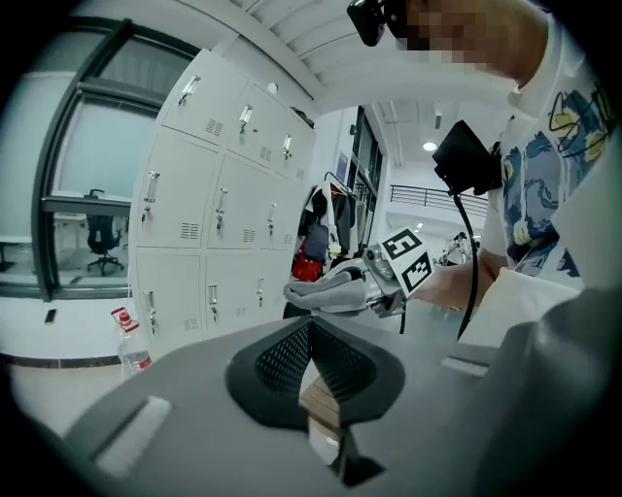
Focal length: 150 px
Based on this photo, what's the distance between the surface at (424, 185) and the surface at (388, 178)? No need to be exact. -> 1.4 m
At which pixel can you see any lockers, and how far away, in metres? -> (214, 195), 0.5 m
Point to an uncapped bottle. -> This photo doesn't show any uncapped bottle.
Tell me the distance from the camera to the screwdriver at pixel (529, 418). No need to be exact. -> I don't see the screwdriver anywhere in the frame.
